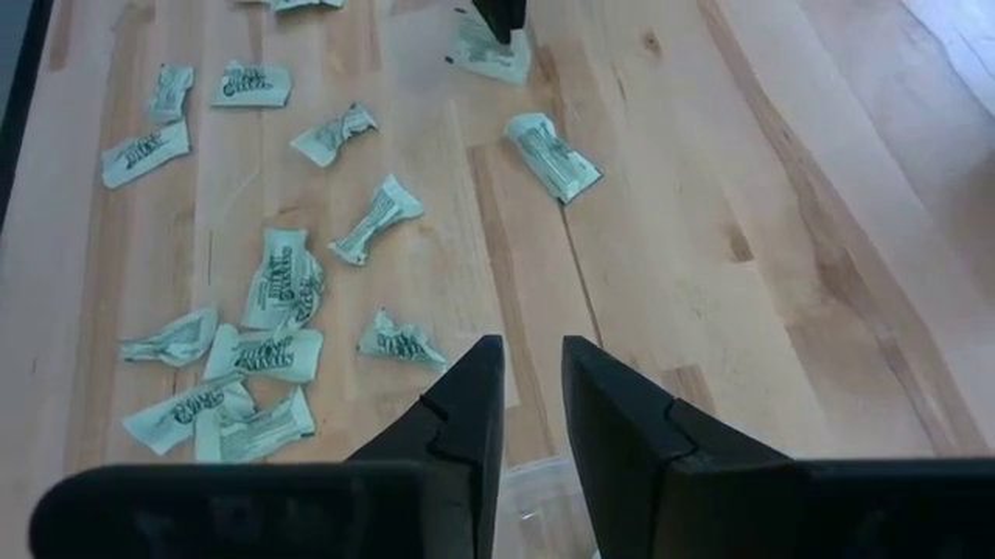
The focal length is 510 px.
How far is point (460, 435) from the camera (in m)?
0.07
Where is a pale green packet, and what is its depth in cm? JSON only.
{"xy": [562, 168], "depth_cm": 28.5}
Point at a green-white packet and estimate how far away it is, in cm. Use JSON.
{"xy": [395, 207], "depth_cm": 28.6}
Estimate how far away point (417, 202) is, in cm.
29.2
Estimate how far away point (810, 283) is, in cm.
24.5
